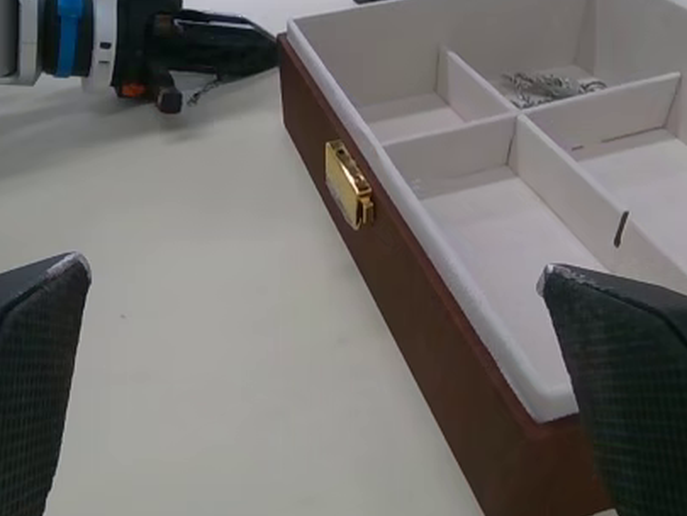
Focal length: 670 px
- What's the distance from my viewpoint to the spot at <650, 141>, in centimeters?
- Its depth is about 30.7 centimeters.
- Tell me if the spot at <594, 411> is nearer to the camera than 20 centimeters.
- yes
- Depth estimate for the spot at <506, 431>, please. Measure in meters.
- Maybe 0.164 meters.
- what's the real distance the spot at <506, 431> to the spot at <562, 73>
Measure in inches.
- Looks like 9.5 inches.
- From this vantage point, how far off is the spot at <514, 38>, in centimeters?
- 33.8 centimeters, roughly.
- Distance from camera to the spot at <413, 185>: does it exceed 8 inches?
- yes
